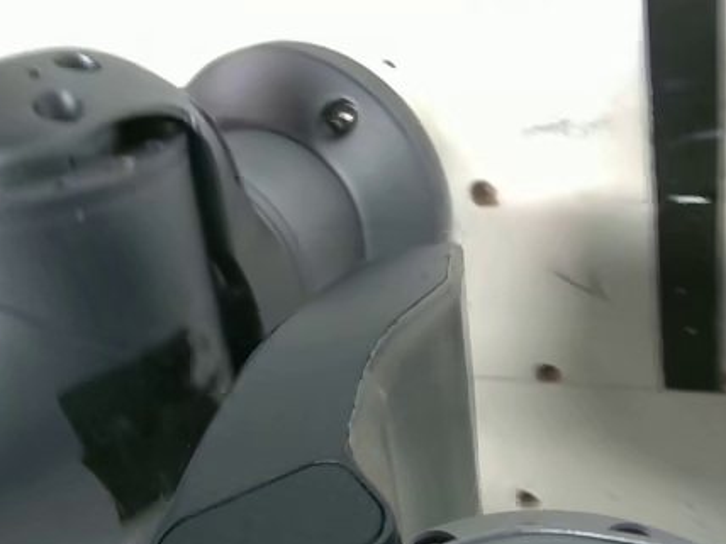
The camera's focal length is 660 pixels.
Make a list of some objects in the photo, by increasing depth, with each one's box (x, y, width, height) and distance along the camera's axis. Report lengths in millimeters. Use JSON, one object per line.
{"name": "black strip", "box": [58, 332, 161, 190], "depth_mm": 133}
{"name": "shiny metal part", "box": [322, 98, 36, 38], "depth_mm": 197}

